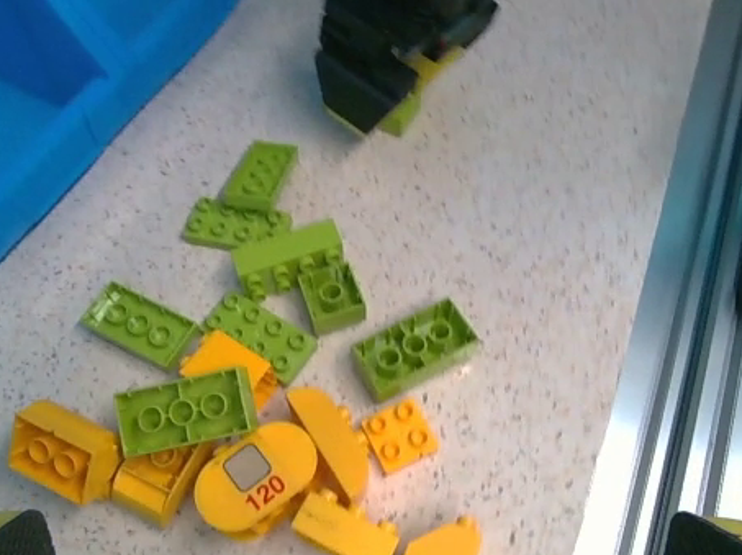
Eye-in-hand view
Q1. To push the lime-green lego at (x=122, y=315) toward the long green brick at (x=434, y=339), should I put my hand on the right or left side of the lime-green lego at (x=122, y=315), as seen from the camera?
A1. left

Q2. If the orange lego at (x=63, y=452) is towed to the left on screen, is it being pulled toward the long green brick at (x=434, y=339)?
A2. no

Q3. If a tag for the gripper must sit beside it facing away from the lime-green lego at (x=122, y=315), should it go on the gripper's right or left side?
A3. right

